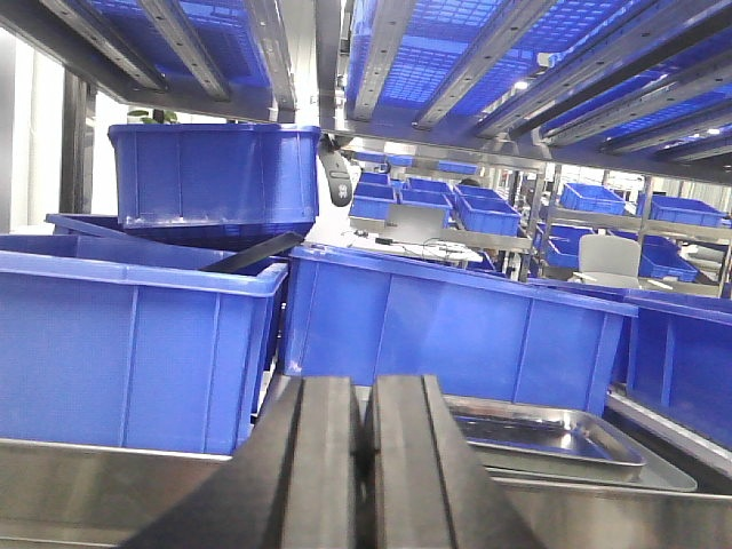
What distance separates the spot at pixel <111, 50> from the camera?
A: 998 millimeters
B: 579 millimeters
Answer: A
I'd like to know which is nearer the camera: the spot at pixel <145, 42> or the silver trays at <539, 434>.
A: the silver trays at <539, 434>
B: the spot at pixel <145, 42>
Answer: A
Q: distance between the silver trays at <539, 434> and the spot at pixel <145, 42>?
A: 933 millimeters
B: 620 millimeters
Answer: A
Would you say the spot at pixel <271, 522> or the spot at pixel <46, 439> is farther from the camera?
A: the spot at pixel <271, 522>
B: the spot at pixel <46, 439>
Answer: B
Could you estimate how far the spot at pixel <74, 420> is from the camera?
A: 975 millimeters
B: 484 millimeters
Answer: B
